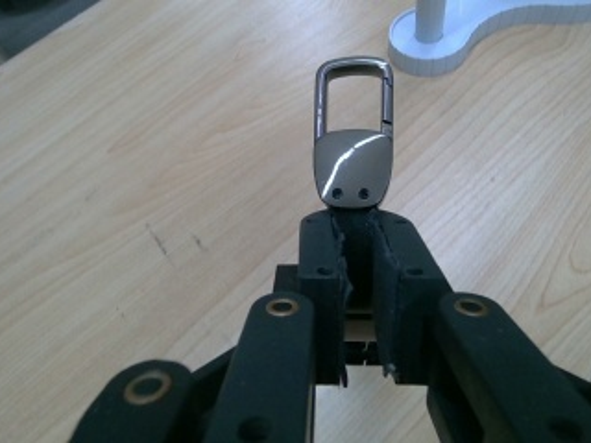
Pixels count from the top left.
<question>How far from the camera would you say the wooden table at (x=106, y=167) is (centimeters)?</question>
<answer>30.9cm</answer>
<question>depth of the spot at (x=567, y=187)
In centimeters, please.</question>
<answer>22.9cm</answer>
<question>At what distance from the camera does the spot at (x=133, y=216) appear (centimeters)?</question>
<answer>28.2cm</answer>
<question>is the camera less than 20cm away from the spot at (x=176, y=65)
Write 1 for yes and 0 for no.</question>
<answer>0</answer>
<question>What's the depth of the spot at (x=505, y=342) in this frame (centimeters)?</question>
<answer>6.1cm</answer>
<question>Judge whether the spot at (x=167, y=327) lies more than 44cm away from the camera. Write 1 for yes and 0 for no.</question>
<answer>0</answer>
